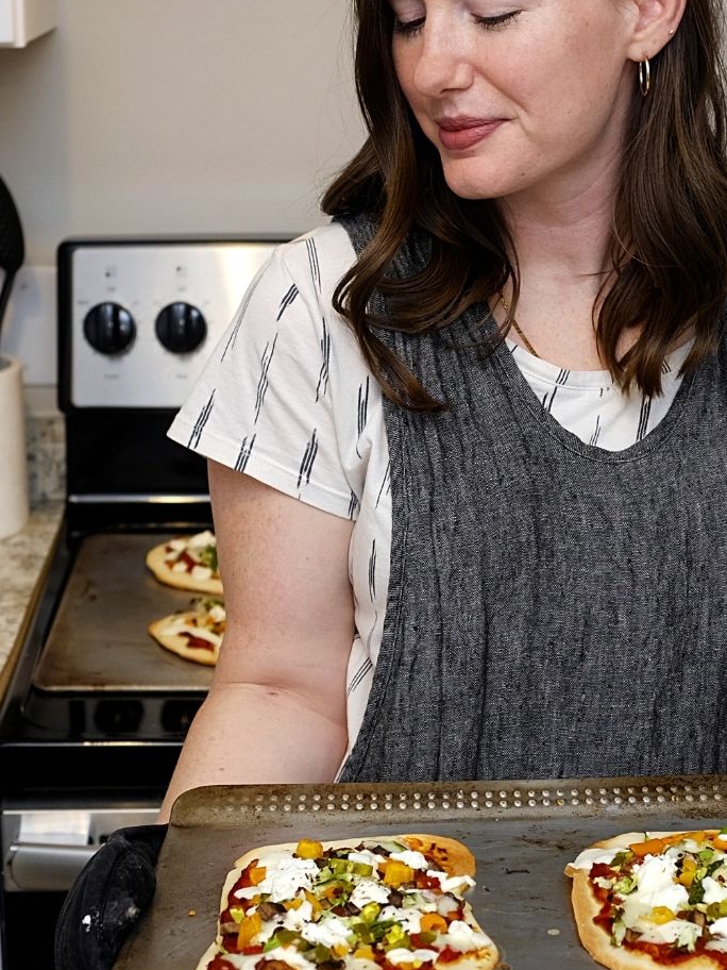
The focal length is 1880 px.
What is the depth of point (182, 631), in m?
1.746
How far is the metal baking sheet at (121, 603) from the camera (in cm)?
179.5
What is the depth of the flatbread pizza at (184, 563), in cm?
190.0
